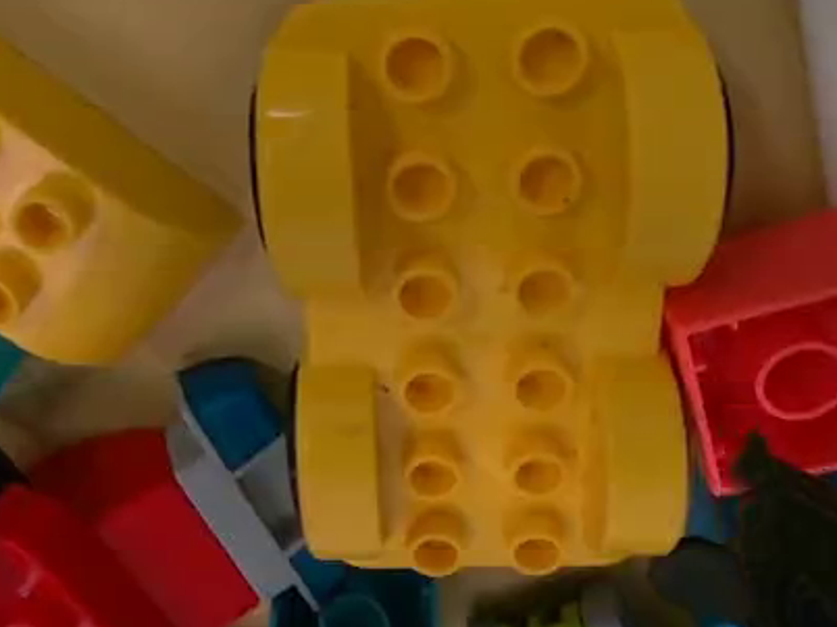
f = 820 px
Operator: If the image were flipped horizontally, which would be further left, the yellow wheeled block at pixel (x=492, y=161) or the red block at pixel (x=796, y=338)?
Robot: The red block
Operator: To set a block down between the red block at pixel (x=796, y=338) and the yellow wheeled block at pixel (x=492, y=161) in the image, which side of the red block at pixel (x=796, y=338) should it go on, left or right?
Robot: Left
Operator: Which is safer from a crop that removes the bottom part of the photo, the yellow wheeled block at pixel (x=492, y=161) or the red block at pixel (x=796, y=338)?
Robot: The yellow wheeled block
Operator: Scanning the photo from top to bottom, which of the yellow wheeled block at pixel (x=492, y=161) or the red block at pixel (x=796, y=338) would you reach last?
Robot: The red block
